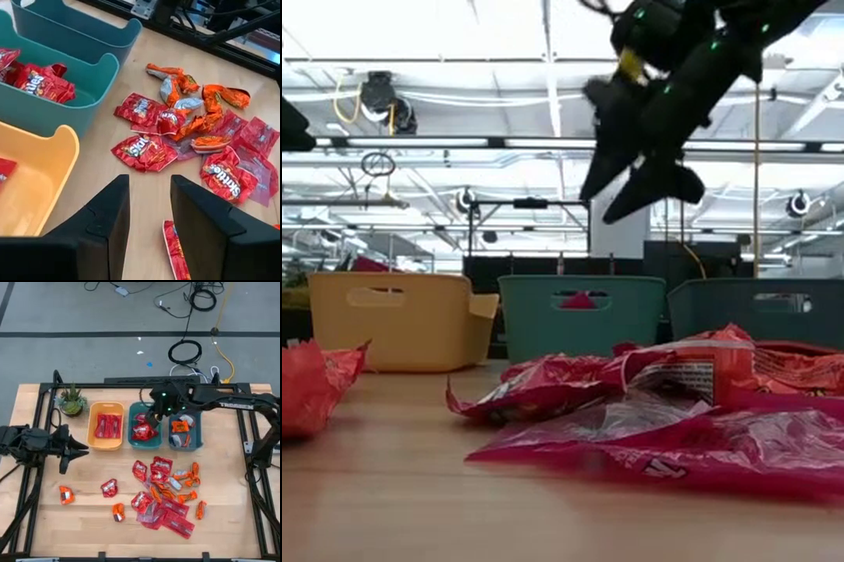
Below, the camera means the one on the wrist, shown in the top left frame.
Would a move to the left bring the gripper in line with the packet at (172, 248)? nope
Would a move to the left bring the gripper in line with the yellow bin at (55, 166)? yep
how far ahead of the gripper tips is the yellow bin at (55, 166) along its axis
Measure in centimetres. 15
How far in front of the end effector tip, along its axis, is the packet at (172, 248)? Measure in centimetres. 11
